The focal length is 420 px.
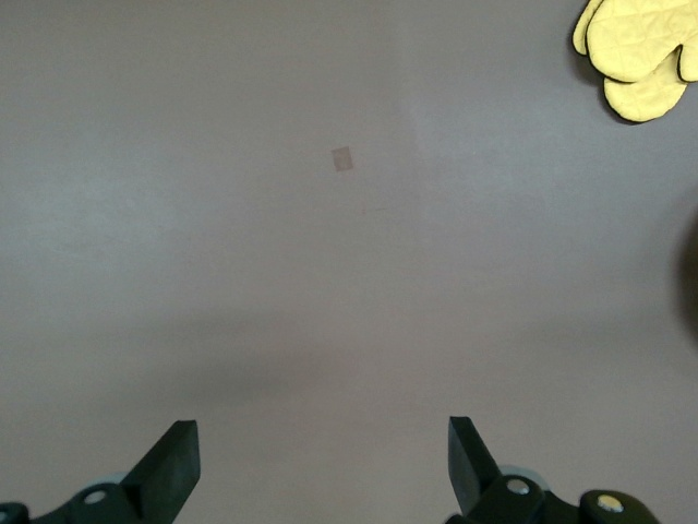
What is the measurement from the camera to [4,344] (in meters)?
0.59

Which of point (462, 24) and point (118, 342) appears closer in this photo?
point (462, 24)

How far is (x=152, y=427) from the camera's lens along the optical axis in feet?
1.98

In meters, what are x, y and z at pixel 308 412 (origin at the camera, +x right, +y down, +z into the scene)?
(-0.062, 0.205, 0.595)

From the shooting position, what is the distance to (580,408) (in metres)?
0.59

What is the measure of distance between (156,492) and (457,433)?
0.09 meters

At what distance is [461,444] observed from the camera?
0.13 meters

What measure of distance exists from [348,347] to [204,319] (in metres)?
0.20

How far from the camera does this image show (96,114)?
1.847ft

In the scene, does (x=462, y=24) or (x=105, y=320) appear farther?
(x=105, y=320)

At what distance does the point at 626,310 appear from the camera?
57.4cm

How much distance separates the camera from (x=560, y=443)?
0.59 metres

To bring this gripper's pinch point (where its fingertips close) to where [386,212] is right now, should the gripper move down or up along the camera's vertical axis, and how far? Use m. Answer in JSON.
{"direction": "up", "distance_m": 0.135}

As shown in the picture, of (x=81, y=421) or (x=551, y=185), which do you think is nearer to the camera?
(x=551, y=185)

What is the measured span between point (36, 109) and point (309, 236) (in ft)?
1.33

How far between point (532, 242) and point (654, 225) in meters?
0.17

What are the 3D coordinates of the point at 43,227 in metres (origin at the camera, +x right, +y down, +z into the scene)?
(-0.427, -0.054, 0.578)

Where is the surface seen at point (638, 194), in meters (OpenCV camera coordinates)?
(0.382, -0.096, 0.559)

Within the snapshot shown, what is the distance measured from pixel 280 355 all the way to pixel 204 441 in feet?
0.56

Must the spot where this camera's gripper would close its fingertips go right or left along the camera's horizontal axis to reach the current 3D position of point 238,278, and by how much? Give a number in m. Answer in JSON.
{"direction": "left", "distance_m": 0.146}

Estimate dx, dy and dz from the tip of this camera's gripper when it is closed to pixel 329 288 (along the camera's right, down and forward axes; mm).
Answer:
(-20, -32, 412)

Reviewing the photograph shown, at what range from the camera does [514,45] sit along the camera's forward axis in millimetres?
545

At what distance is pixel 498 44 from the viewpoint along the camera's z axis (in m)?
0.55

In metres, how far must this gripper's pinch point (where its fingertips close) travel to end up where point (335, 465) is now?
0.49

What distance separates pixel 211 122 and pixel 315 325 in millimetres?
306
